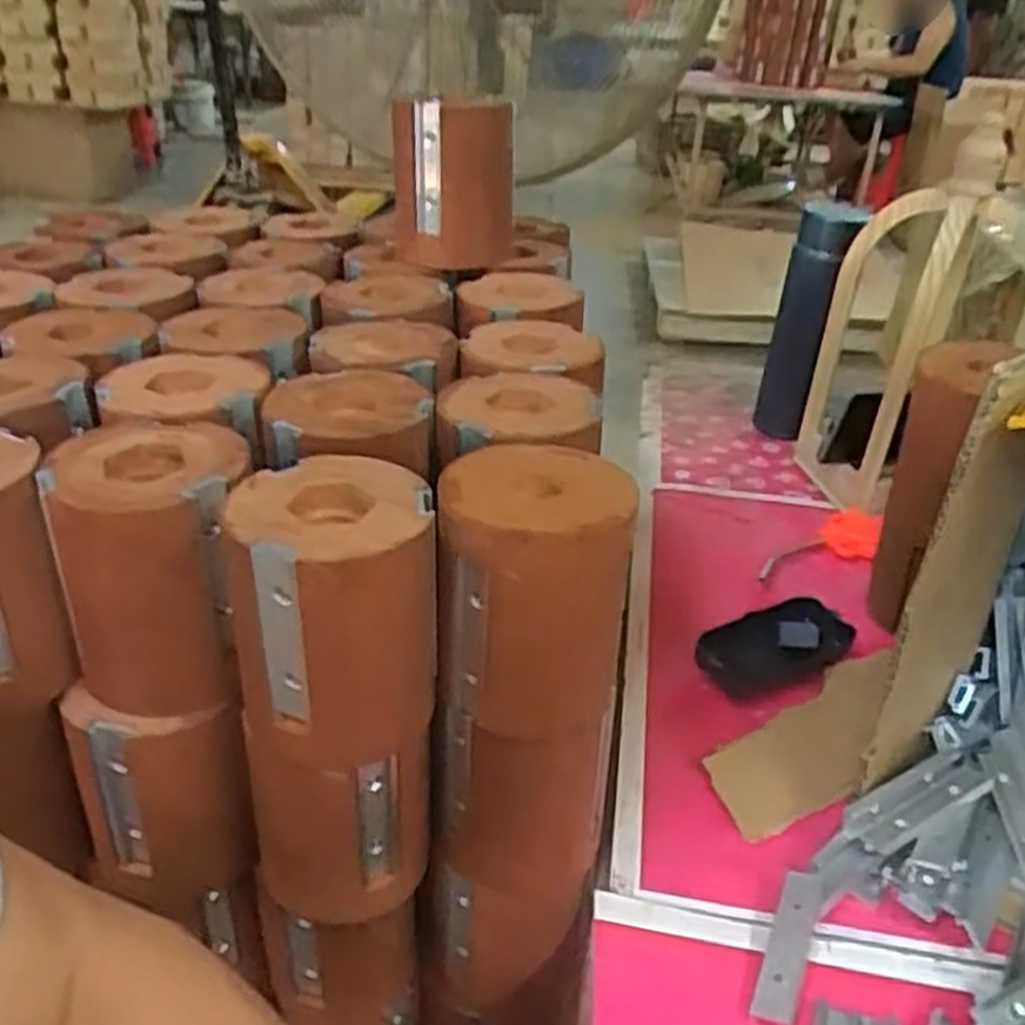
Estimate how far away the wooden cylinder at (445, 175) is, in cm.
61.2
